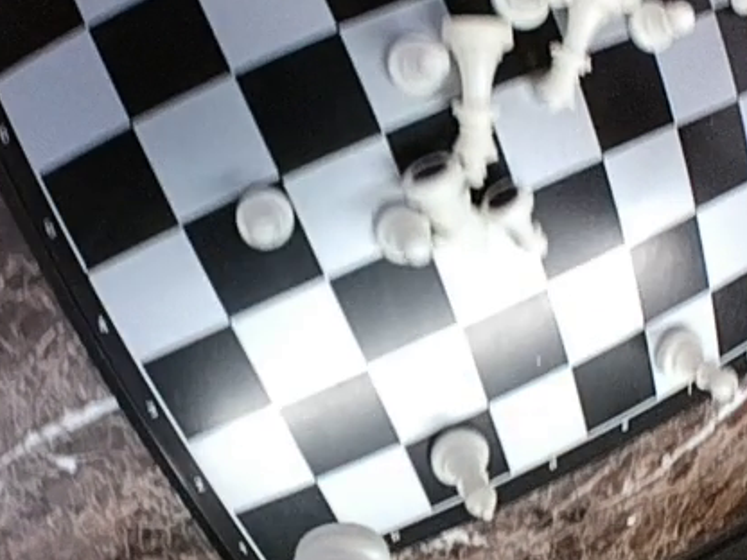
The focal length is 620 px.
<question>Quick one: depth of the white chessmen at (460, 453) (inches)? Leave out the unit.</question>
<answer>7.7</answer>
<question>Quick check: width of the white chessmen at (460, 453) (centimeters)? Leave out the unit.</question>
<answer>1.6</answer>
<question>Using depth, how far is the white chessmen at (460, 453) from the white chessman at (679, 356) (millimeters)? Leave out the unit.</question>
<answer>86</answer>
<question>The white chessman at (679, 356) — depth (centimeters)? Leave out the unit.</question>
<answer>19.3</answer>
